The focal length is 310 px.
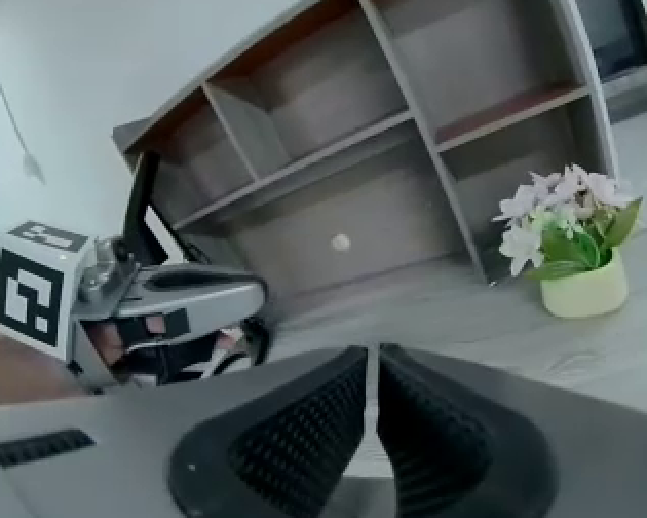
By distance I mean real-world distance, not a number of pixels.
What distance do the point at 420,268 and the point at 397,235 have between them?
0.092m

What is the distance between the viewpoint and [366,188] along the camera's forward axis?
0.638 metres

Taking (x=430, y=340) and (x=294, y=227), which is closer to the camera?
(x=430, y=340)

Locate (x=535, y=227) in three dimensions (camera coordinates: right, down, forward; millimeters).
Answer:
(274, -33, 346)

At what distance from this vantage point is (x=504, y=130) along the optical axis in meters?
0.477

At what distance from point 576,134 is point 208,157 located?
0.809 meters

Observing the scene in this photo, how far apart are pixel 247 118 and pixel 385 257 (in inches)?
17.05

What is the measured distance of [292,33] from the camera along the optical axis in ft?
1.468

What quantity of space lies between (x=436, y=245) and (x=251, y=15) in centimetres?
63.7

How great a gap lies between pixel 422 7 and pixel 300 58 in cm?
25.2

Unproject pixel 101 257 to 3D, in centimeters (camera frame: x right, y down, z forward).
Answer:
(-17.0, 0.5, 22.2)

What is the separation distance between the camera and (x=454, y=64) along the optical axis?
440mm

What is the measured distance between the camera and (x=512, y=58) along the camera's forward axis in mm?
398

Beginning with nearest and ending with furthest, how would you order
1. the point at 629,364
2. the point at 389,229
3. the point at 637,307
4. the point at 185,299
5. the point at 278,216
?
1. the point at 185,299
2. the point at 629,364
3. the point at 637,307
4. the point at 389,229
5. the point at 278,216

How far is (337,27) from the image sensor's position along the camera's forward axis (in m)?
0.470

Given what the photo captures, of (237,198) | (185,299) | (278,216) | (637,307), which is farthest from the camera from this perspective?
(278,216)

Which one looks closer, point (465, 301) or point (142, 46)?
point (465, 301)

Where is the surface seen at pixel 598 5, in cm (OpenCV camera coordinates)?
(262.7, -237.4, 162.1)

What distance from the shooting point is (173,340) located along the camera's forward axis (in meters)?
0.210

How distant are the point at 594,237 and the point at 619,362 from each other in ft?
0.539

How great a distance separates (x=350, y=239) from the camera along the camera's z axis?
729 mm

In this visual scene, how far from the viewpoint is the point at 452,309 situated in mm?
531

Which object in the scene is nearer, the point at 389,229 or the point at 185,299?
the point at 185,299
